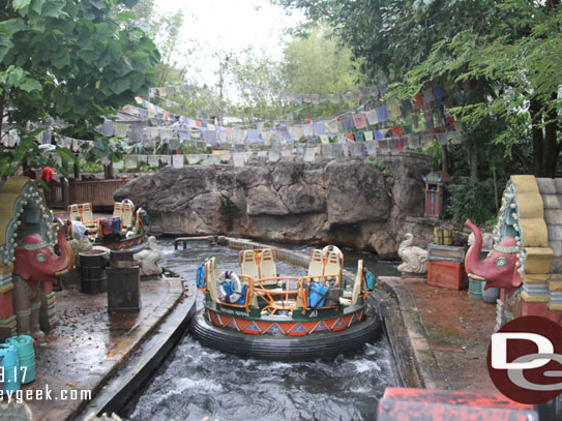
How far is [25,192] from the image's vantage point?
8.25m

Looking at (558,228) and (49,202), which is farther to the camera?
(49,202)

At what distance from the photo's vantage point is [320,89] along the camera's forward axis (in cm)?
2408

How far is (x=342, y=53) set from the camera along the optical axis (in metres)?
23.9

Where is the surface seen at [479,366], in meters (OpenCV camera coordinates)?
(2.71, 2.13, 7.22)

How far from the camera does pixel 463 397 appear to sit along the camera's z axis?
2503 millimetres

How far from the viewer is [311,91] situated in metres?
24.1

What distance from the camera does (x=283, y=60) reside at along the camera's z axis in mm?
25053

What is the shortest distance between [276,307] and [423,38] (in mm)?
6953

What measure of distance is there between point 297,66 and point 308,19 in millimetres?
8096

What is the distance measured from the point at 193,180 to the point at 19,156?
14485 millimetres

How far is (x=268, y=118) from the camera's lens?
25.4 metres

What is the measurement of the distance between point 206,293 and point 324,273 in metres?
2.54

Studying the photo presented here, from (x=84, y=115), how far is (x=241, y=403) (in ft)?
17.2

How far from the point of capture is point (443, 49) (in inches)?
456

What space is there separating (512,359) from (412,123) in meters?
13.6

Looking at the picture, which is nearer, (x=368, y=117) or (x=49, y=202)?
(x=368, y=117)

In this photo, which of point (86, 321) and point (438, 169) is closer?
point (86, 321)

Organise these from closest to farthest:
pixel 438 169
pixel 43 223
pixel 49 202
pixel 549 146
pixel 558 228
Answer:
pixel 558 228 < pixel 43 223 < pixel 549 146 < pixel 438 169 < pixel 49 202

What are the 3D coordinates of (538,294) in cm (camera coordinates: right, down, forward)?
(345, 112, 711)

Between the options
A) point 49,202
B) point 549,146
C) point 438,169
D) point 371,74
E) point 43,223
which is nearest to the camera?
point 43,223

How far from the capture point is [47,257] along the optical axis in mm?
8198

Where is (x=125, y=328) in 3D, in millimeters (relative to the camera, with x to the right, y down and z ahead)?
(-2744, 2085, 9239)
